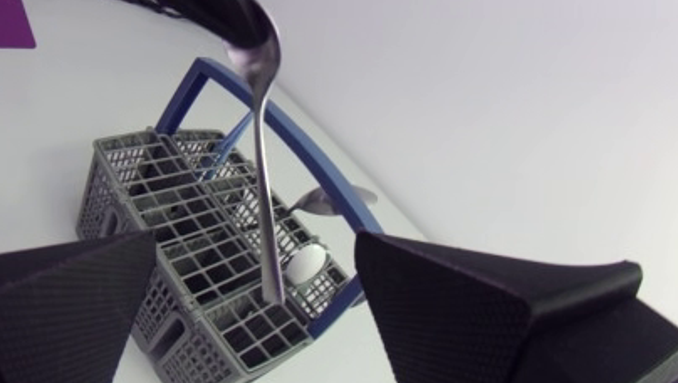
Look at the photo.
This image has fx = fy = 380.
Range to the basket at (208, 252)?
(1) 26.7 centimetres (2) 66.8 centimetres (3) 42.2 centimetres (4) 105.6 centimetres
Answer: 1
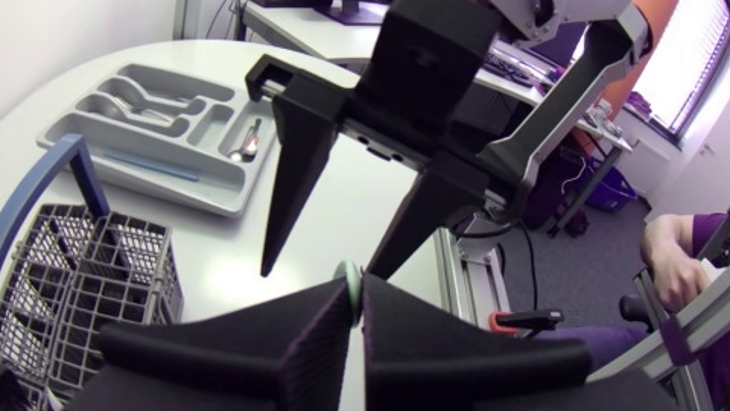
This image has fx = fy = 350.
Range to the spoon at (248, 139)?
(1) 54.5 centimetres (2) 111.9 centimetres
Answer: 1
